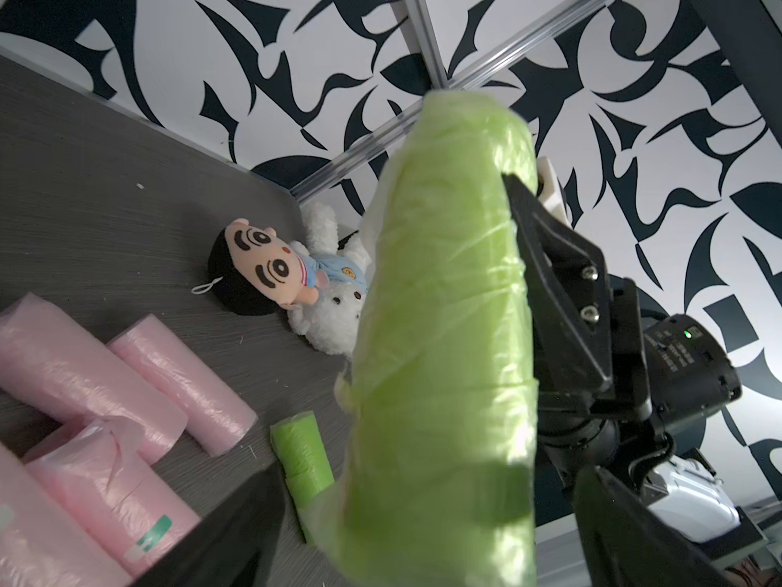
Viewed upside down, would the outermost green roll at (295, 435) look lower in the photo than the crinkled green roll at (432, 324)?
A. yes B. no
B. no
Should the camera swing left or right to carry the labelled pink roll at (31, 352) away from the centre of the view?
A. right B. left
A. right
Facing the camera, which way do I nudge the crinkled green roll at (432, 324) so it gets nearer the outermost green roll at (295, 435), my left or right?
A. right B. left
A. right
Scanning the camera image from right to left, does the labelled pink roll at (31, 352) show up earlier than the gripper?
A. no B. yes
A. no
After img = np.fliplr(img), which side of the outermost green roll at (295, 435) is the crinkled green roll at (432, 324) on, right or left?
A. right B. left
B. left
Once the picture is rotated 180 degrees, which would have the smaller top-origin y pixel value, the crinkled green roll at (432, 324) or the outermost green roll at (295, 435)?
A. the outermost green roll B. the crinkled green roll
A. the outermost green roll
